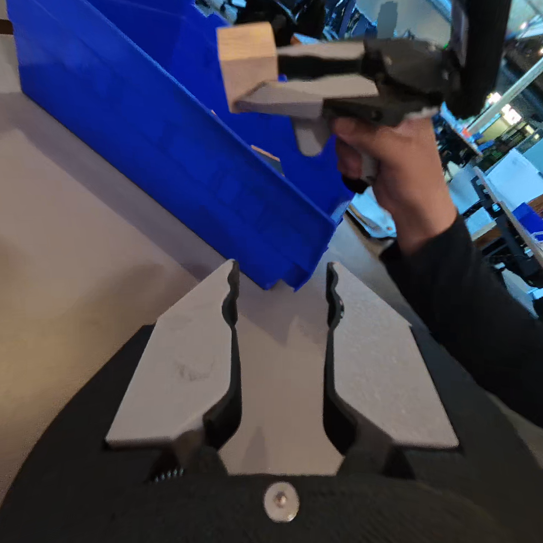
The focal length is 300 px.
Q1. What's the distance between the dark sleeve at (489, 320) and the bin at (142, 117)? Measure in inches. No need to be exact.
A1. 15

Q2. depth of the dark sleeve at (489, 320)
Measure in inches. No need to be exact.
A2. 12

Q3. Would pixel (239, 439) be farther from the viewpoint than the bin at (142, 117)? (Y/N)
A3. N

